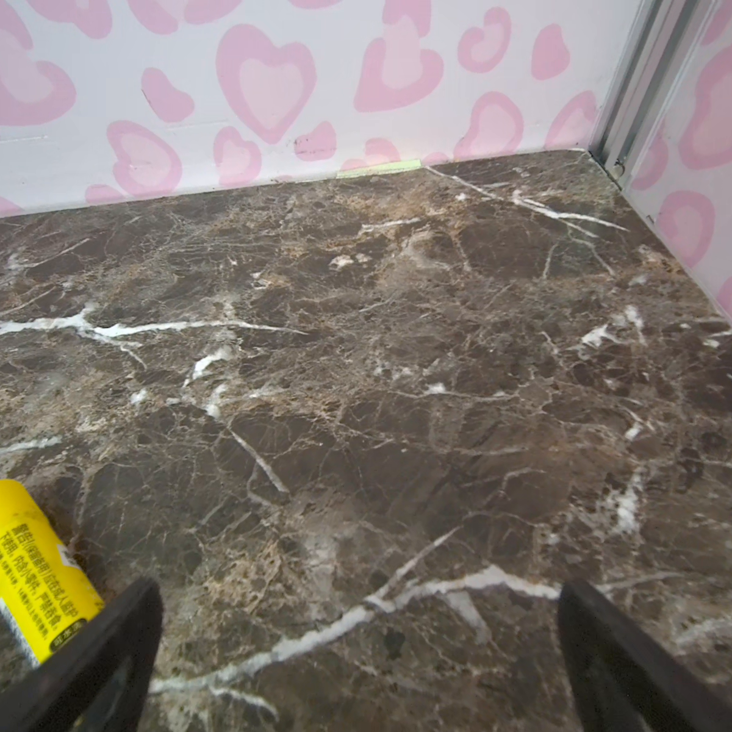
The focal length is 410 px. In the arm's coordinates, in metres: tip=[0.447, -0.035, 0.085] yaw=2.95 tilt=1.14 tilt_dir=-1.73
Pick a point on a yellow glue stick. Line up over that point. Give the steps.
Yellow glue stick: pixel (44, 593)
Where the gripper would land: (371, 646)
Error right in the picture ≈ -0.116 m
Error up in the picture ≈ 0.011 m
Picture right, in the arm's axes = (cos(yaw), sin(yaw)) = (cos(2.95), sin(2.95)) = (-0.982, 0.190)
Picture up, in the arm's axes = (-sin(yaw), cos(yaw)) = (-0.190, -0.982)
Move = error right × picture right + error up × picture up = -0.116 × (-0.982, 0.190) + 0.011 × (-0.190, -0.982) = (0.112, -0.033) m
New position = tip + move = (0.447, -0.035) + (0.112, -0.033) = (0.559, -0.068) m
Distance to move = √(0.112² + (-0.033)²) = 0.117 m
Lined up already (within 0.02 m)? 0.117 ≥ 0.02, so no
